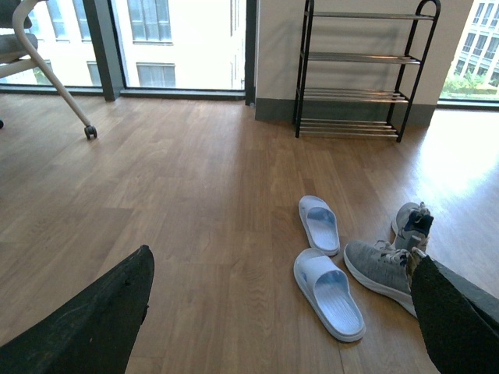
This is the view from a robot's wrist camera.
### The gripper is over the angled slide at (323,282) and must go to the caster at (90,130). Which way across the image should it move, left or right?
left

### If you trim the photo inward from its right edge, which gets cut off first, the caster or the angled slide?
the angled slide

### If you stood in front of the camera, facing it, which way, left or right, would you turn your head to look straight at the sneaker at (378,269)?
left

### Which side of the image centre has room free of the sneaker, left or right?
left

